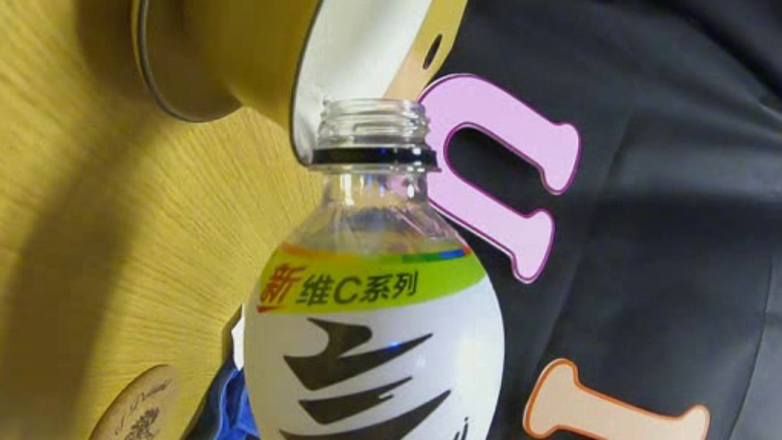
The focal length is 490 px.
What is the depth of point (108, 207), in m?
0.157
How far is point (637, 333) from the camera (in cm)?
68.3
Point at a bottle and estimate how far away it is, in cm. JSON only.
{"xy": [373, 341], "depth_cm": 8.9}
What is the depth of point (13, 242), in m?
0.115
